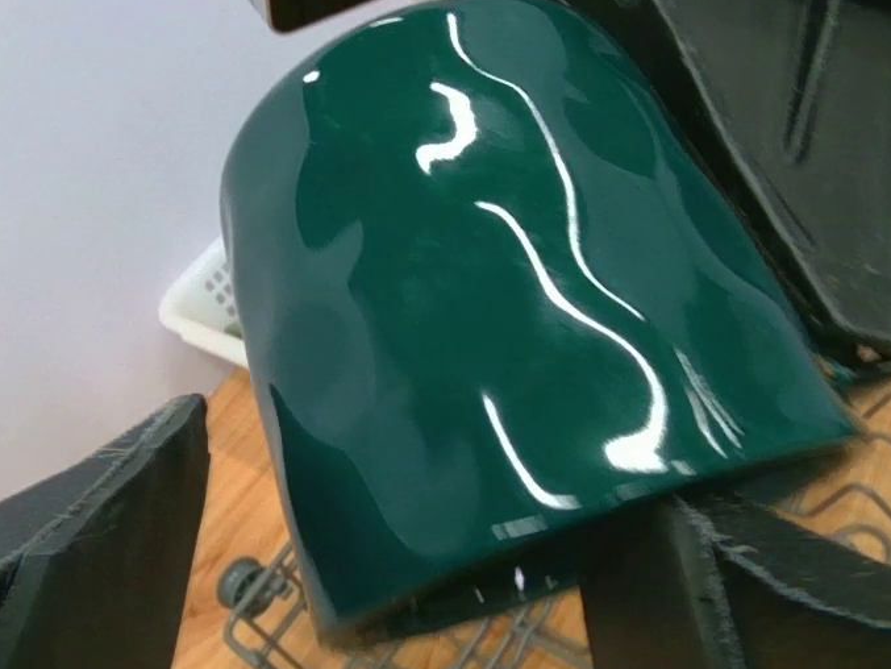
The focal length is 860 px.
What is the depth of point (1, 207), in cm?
57.7
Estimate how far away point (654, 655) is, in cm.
9.8
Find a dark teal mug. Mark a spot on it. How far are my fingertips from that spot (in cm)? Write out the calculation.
Where the fingertips would meet: pixel (384, 428), depth ≈ 14.9 cm
Dark teal mug: pixel (531, 358), depth ≈ 10.2 cm
Forward = object depth - fingertip depth = 10.2 - 14.9 = -4.7 cm
Right of the fingertips ≈ 1.8 cm
Down from the fingertips ≈ -1.4 cm
Straight-line distance = √(forward² + right² + down²) = √((-4.7)² + 1.8² + (-1.4)²) = 5.2 cm
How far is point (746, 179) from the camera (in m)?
0.15
